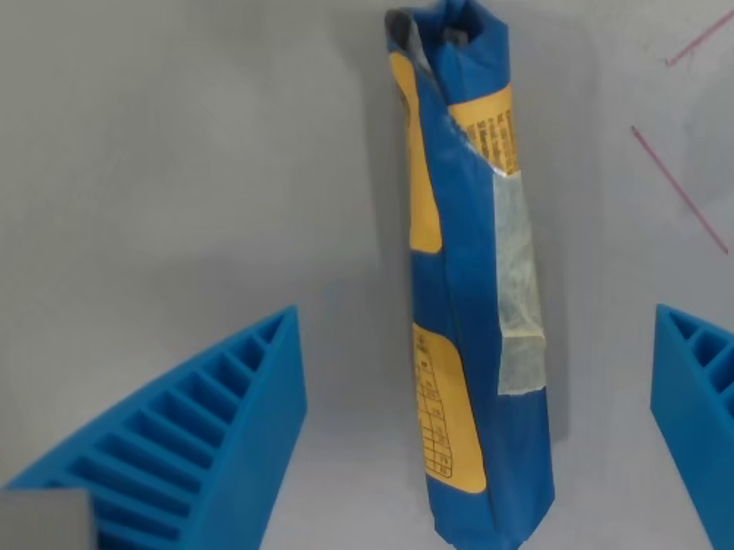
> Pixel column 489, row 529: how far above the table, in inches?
1.2
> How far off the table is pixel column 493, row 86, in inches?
1.3
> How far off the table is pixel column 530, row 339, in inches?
1.2
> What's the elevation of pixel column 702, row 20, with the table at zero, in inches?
0.0
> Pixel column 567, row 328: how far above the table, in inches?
0.0
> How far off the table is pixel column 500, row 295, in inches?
1.3
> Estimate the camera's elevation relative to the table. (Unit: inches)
9.2
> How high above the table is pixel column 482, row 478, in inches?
1.2
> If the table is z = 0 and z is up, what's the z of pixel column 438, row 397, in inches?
0.9
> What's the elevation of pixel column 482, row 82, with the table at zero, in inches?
1.4
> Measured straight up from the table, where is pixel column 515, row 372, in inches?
1.3
